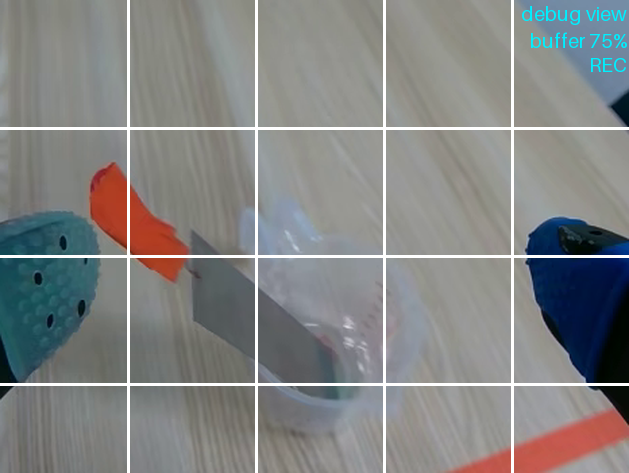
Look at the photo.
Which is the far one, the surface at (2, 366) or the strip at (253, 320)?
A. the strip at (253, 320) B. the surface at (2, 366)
A.

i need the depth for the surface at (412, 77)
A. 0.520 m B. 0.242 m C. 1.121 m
A.

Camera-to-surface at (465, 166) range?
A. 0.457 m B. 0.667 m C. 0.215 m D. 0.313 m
A.

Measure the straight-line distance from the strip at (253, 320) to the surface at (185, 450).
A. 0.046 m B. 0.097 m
B.

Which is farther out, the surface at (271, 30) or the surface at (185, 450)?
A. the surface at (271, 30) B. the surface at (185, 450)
A.

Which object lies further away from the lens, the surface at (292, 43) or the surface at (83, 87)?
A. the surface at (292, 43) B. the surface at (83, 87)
A.

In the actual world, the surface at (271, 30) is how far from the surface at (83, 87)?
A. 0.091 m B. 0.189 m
B.

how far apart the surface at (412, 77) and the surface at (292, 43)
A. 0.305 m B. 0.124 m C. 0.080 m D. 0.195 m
B.

